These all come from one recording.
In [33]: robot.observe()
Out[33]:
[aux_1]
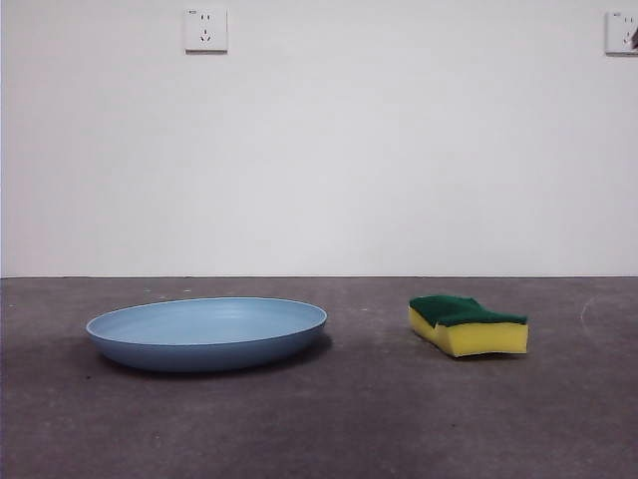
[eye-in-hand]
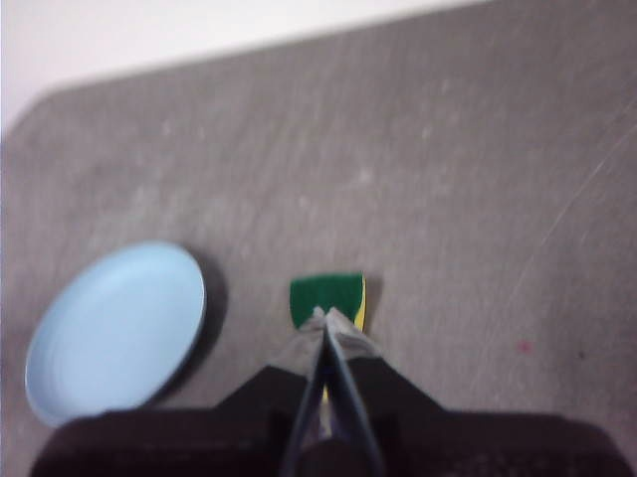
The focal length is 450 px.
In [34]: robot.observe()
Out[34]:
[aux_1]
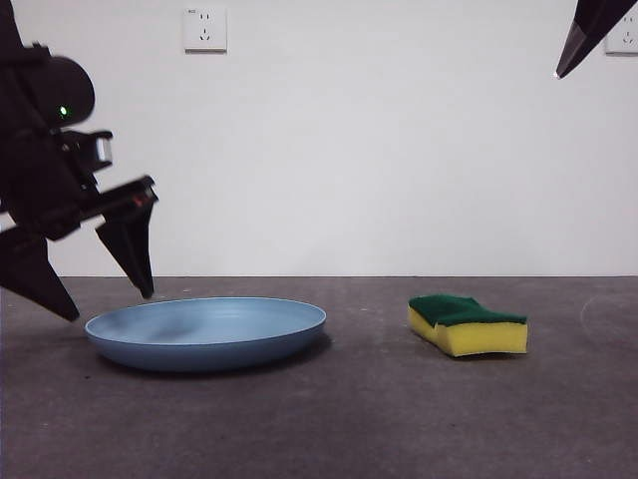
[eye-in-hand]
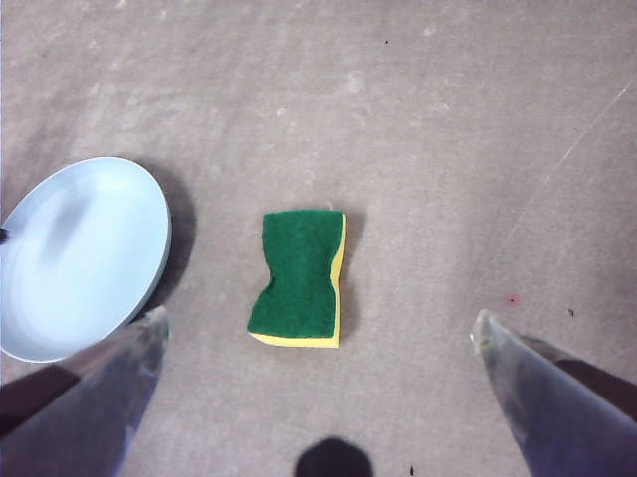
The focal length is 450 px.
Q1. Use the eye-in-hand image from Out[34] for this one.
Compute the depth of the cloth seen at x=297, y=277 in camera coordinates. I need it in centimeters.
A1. Around 33.4 cm.

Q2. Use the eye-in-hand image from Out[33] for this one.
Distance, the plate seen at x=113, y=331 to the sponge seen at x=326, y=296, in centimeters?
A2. approx 25.0 cm

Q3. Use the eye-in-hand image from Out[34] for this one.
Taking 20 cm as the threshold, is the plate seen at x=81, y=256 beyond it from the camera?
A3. yes

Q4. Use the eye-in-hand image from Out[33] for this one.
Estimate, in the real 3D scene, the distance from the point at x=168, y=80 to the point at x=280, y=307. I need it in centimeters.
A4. Estimated: 56.1 cm.

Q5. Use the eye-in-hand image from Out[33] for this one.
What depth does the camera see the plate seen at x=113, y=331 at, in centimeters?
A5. Somewhere near 47.8 cm.

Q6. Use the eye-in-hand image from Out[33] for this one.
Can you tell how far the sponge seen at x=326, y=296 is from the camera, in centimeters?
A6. Estimated at 38.3 cm.

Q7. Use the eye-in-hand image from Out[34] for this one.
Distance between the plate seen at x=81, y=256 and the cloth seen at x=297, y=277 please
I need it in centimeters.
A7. That's roughly 23.9 cm.

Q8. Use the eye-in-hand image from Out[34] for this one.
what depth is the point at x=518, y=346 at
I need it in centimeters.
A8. Maybe 11.1 cm.

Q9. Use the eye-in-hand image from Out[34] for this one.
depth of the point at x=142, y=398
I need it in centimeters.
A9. Roughly 11.3 cm from the viewpoint.

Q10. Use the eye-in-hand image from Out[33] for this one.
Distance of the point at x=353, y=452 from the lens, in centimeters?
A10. Roughly 8.1 cm from the viewpoint.

